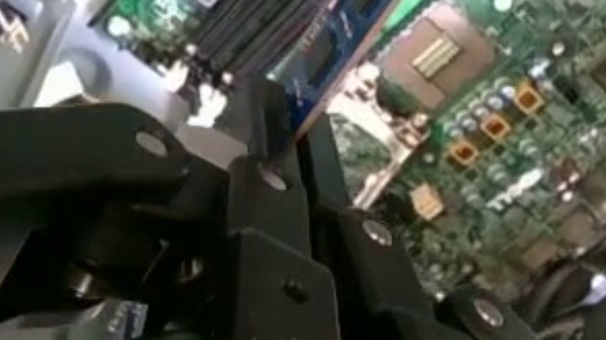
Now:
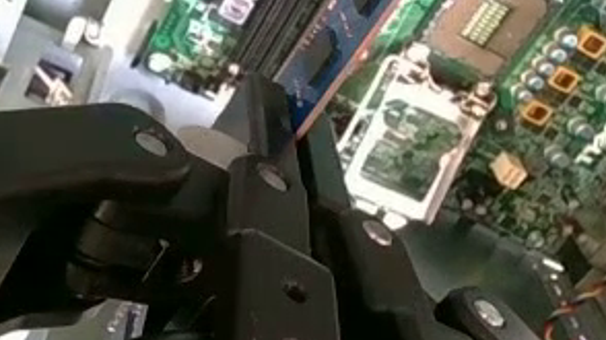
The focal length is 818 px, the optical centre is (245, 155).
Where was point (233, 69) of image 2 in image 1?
[191, 49]
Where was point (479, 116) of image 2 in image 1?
[410, 145]
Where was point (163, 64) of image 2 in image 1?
[122, 29]
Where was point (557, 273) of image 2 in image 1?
hidden
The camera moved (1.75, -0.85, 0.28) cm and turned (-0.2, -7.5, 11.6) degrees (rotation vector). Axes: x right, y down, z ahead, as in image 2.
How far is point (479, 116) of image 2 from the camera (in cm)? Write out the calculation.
In image 1: (410, 145)
Lens distortion: small
Corrected for the turn = (410, 145) rotated by (0.2, 7.5, -11.6) degrees = (518, 97)
Shift in x = 518 - 479 = 39 px
Pixels from centre = 518 - 245 = 273 px
Depth = (focal length * move right - pixels from centre * move ahead) / shift = (818 * 1.75 - 273 * 0.28) / 39 = (1431.5 - 76.44) / 39 = 1355.06 / 39 = 34.7 cm
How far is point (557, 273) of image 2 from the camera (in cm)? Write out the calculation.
In image 1: hidden, so can't triangulate
Depth ~ 40.1 cm
